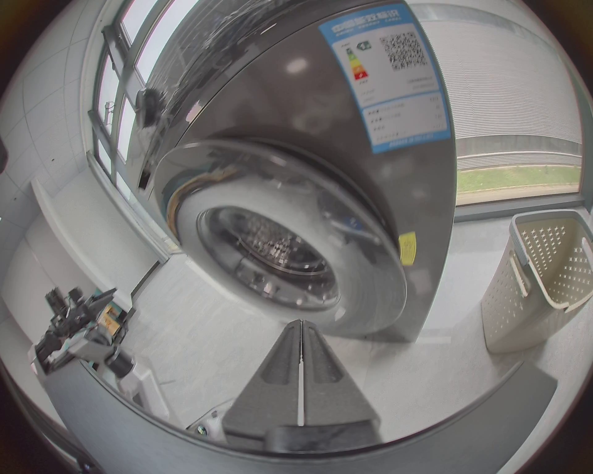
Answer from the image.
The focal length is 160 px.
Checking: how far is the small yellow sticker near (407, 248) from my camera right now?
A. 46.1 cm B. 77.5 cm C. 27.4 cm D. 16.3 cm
D
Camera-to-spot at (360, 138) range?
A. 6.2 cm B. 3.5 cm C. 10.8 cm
C
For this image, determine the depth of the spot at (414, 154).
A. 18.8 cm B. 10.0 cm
B
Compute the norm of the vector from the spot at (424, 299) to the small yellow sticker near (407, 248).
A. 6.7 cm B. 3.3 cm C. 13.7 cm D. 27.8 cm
C
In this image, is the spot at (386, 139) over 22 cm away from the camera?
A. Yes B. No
B
